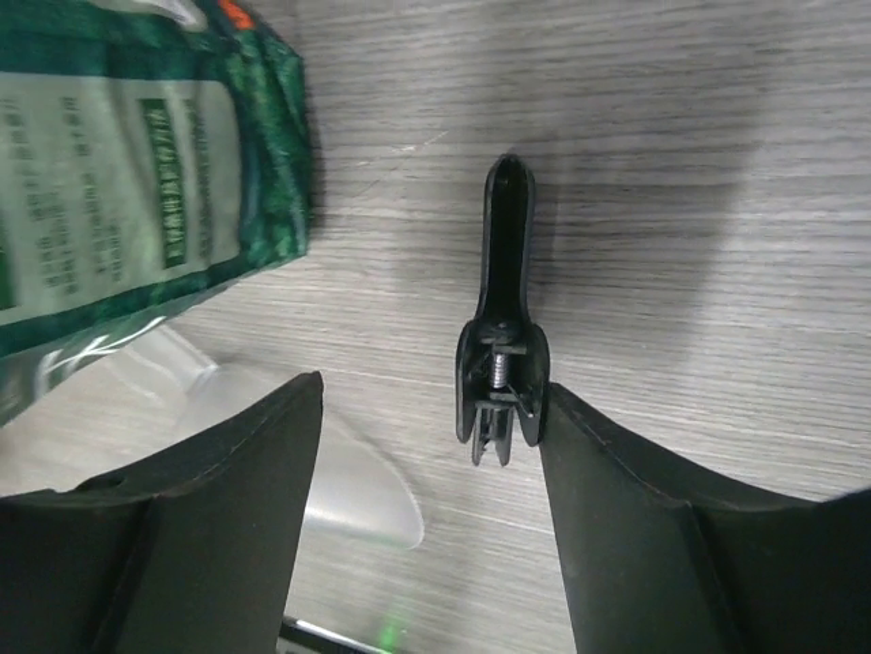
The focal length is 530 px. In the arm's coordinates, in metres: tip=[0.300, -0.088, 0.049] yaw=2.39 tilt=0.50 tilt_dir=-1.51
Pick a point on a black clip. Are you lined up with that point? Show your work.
Black clip: pixel (504, 354)
Going straight down, the gripper lands at: (468, 330)
Offset right in the picture ≈ 0.019 m
Offset up in the picture ≈ 0.011 m, after correcting for the viewing angle (in raw pixels, the point is below the landing spot)
Picture right, in the arm's axes = (cos(yaw), sin(yaw)) = (cos(2.39), sin(2.39)) = (-0.731, 0.683)
Picture up, in the arm's axes = (-sin(yaw), cos(yaw)) = (-0.683, -0.731)
Move = offset right * picture right + offset up * picture up = 0.019 * (-0.731, 0.683) + 0.011 * (-0.683, -0.731) = (-0.021, 0.005) m
Goal = tip + move = (0.300, -0.088) + (-0.021, 0.005) = (0.279, -0.083) m
Distance to move = sqrt((-0.021)^2 + 0.005^2) = 0.022 m
Lined up (within 0.02 m)? 0.022 >= 0.02, so no
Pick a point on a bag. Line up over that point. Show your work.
Bag: pixel (155, 150)
Going straight down, the gripper lands at: (468, 330)
Offset right in the picture ≈ -0.057 m
Offset up in the picture ≈ 0.065 m
Picture right, in the arm's axes = (cos(yaw), sin(yaw)) = (cos(2.39), sin(2.39)) = (-0.731, 0.683)
Picture up, in the arm's axes = (-sin(yaw), cos(yaw)) = (-0.683, -0.731)
Move = offset right * picture right + offset up * picture up = -0.057 * (-0.731, 0.683) + 0.065 * (-0.683, -0.731) = (-0.003, -0.086) m
Goal = tip + move = (0.300, -0.088) + (-0.003, -0.086) = (0.297, -0.174) m
Distance to move = sqrt((-0.003)^2 + (-0.086)^2) = 0.086 m
Already lined up (within 0.02 m)? 0.086 >= 0.02, so no
